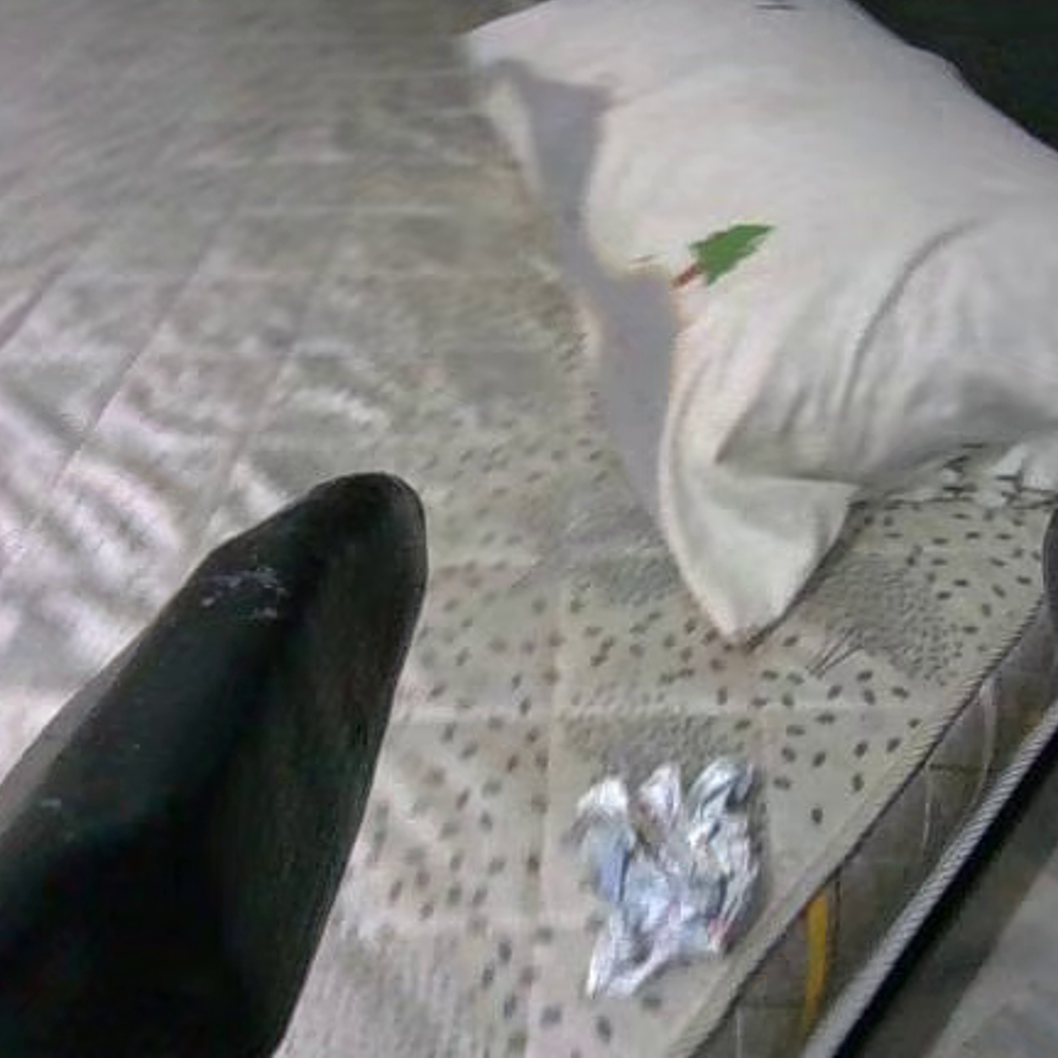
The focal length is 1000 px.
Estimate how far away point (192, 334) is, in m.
0.652
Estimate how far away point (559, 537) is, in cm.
54.0
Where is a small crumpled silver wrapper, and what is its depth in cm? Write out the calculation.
Location: (667, 870)
Opposite edges: (660, 767), (677, 963)
Apparent size = √((677 − 660)² + (963 − 767)²) = 197 px
Physical size ≈ 7.5 cm
Depth = focal length × physical size ÷ apparent size = 1000 × 7.5 ÷ 197 = 38.1 cm
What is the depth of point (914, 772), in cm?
45.7
